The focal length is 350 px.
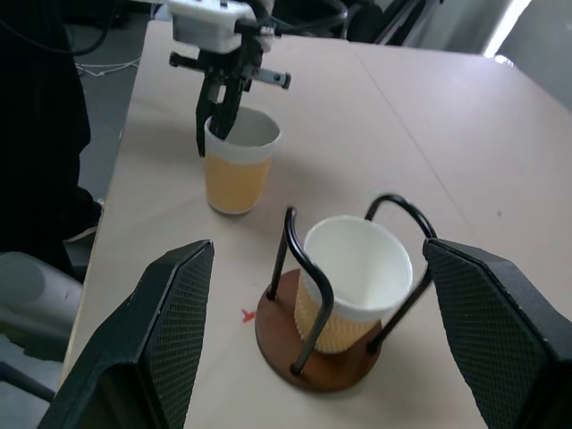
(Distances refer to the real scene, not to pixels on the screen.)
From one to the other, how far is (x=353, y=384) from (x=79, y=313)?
8.41 inches

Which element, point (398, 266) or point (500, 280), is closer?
point (500, 280)

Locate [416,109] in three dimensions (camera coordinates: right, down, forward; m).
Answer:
(0.215, -0.171, 0.566)

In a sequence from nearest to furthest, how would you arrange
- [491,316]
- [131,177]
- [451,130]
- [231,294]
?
[491,316]
[231,294]
[131,177]
[451,130]

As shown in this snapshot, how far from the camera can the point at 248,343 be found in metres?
0.27

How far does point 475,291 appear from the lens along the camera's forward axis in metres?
0.08

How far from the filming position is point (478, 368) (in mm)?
76

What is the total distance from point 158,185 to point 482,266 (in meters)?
0.34

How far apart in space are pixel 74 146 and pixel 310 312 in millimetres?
862

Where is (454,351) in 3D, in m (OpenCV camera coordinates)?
(0.043, 0.034, 0.087)

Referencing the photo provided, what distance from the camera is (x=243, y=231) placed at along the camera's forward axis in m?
0.34

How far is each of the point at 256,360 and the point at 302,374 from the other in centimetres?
3.6

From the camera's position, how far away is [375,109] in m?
0.55

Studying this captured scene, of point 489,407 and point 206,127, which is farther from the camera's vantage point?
point 206,127

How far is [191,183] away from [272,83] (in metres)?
0.13

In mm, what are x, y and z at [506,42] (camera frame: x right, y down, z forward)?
(727, -564, 1134)

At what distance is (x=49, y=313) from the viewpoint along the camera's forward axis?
426mm

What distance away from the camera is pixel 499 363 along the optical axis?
69 millimetres

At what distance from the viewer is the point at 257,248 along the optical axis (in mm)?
335

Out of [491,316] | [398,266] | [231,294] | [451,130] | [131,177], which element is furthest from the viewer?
[451,130]

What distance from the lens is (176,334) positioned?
0.07 m

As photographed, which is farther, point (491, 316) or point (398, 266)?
point (398, 266)

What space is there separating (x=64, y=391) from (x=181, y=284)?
0.091ft
